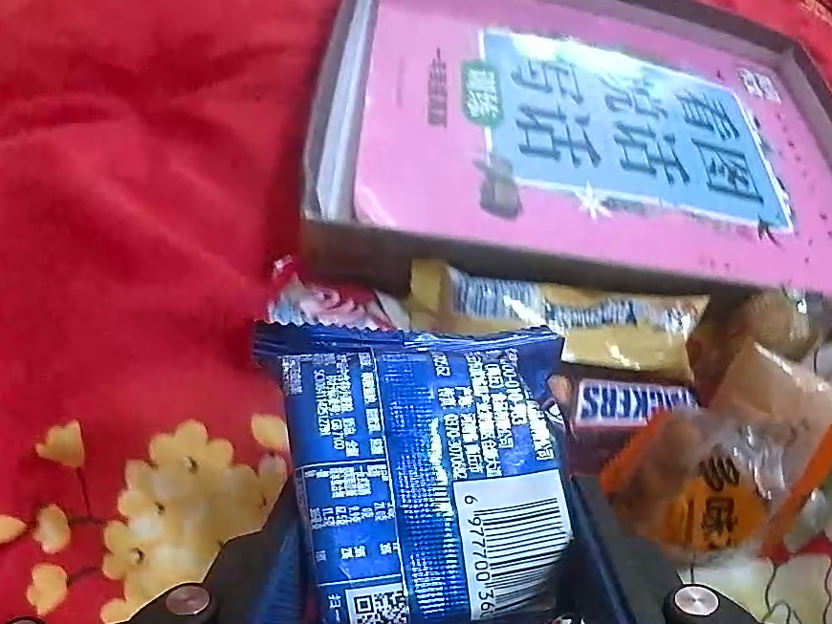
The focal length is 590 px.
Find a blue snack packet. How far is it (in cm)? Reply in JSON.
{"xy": [426, 462], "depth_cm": 10.3}
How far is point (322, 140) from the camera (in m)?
0.213
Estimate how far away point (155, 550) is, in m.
0.149
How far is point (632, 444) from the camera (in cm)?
16.6
